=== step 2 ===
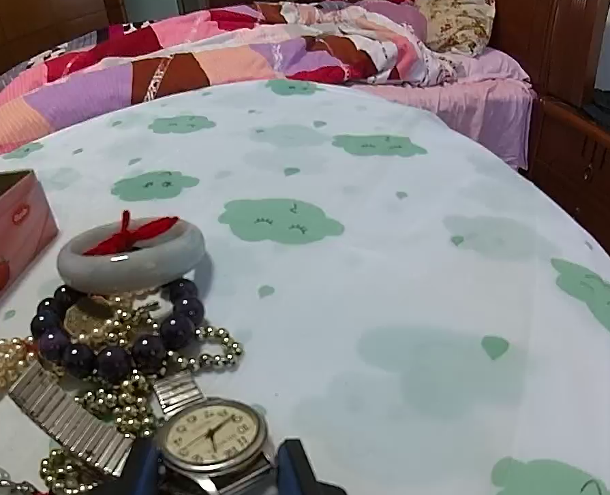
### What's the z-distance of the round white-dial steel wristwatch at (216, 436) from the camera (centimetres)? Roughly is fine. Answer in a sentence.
The z-distance from the camera to the round white-dial steel wristwatch at (216, 436) is 11 cm.

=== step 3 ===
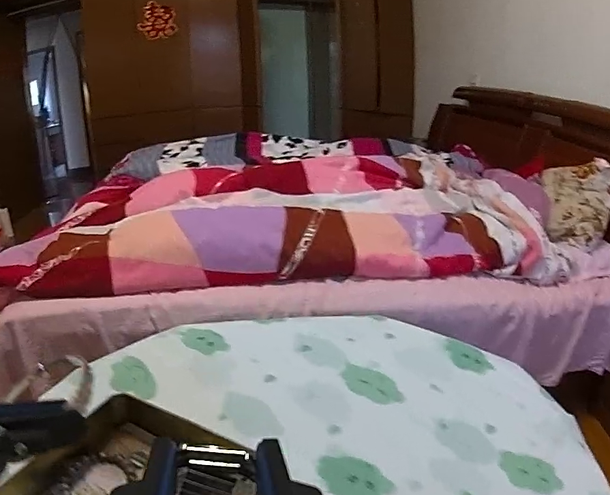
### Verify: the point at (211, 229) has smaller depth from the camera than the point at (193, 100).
Yes.

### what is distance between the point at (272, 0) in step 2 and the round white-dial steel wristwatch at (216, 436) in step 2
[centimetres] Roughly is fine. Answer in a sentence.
From the point at (272, 0) in step 2 to the round white-dial steel wristwatch at (216, 436) in step 2 it is 368 cm.

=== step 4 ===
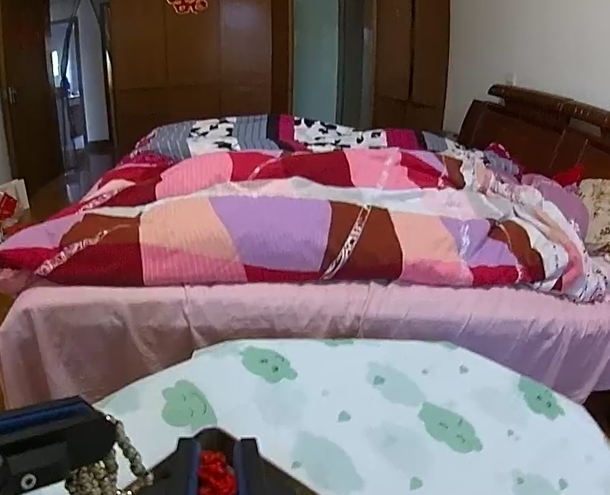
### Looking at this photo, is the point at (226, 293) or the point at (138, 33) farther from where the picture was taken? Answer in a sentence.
Given the point at (226, 293) and the point at (138, 33), the farther one from the lens is the point at (138, 33).

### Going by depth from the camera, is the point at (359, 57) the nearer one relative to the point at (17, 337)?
No.

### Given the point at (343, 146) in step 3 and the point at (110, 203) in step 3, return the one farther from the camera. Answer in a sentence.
Measured from the camera, the farther of the point at (343, 146) in step 3 and the point at (110, 203) in step 3 is the point at (343, 146) in step 3.

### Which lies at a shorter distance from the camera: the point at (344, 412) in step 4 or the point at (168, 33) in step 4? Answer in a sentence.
Between the point at (344, 412) in step 4 and the point at (168, 33) in step 4, the one closer to the camera is the point at (344, 412) in step 4.

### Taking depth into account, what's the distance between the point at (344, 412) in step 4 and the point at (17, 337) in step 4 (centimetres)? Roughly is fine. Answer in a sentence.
The direct distance between the point at (344, 412) in step 4 and the point at (17, 337) in step 4 works out to 73 cm.

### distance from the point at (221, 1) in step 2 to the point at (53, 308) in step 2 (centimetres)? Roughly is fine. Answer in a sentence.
Taking depth into account, the point at (221, 1) in step 2 and the point at (53, 308) in step 2 are 340 cm apart.

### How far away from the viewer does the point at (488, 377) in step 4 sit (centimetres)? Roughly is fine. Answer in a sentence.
Along the camera's viewing axis, the point at (488, 377) in step 4 is 41 cm out.

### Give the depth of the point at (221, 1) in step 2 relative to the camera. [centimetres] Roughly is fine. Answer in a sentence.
The z-distance from the camera to the point at (221, 1) in step 2 is 287 cm.

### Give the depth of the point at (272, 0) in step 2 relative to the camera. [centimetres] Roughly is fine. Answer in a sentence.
Judging by eye, the point at (272, 0) in step 2 is 309 cm from the camera.

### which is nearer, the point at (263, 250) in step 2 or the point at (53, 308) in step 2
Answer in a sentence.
Between the point at (263, 250) in step 2 and the point at (53, 308) in step 2, the one more in the foreground is the point at (53, 308) in step 2.

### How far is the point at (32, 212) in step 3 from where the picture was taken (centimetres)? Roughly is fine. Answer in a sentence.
The camera depth at the point at (32, 212) in step 3 is 329 cm.

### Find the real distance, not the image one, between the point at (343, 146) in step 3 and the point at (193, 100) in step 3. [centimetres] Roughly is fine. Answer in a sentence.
The point at (193, 100) in step 3 lies at a distance from the point at (343, 146) in step 3 of about 146 cm.

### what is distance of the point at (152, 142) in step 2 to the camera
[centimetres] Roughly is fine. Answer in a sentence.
The camera's distance to the point at (152, 142) in step 2 comes out to 35 cm.

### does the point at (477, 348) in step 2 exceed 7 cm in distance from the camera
Yes.

